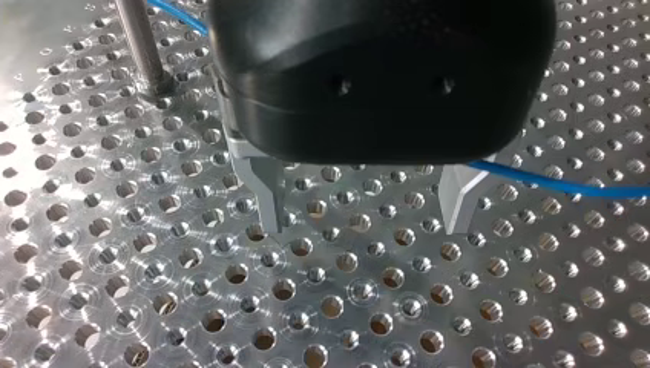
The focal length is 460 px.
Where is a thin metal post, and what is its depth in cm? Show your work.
Pixel: (143, 49)
Edge pixels: (130, 49), (153, 41)
Apparent span = √((153 − 130)² + (49 − 41)²) = 24 px
True span ≈ 1.1 cm
Depth = focal length × true span / apparent span = 460 × 1.1 / 24 = 21.1 cm
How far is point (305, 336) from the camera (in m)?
0.176
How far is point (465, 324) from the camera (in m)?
0.184
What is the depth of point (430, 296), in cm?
18.8
